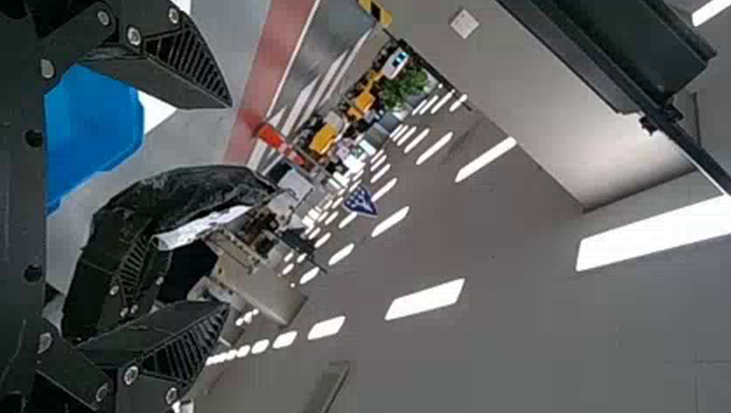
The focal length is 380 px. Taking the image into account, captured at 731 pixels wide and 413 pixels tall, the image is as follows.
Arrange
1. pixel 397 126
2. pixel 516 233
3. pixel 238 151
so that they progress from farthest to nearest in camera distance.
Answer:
pixel 397 126 → pixel 238 151 → pixel 516 233

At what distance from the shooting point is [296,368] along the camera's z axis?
492.2 cm

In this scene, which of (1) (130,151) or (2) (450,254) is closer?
(1) (130,151)

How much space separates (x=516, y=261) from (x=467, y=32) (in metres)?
1.71

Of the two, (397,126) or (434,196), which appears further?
(397,126)

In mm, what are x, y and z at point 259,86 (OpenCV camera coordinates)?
(-1118, -1267, 3982)

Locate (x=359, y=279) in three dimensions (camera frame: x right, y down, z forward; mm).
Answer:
(-86, 1023, 5333)

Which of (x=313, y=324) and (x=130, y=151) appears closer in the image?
(x=130, y=151)

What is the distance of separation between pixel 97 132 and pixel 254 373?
626.7 cm

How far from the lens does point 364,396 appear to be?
10.567 ft

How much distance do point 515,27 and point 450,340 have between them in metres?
2.17

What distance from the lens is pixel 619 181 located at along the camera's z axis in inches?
95.01

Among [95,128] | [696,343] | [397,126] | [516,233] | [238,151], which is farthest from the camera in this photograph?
[397,126]

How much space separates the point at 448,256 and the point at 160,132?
2.86m

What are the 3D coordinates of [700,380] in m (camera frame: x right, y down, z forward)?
(1.272, 0.663, 1.435)

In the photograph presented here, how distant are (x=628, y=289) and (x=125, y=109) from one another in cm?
229.2

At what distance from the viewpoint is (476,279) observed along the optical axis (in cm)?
317.7

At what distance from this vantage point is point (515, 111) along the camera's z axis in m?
2.43

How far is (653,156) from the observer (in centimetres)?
221.7

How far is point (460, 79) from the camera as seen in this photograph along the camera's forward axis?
2452 millimetres

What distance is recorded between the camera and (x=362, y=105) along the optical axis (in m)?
9.96

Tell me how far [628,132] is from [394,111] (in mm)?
8427

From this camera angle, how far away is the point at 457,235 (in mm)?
4058
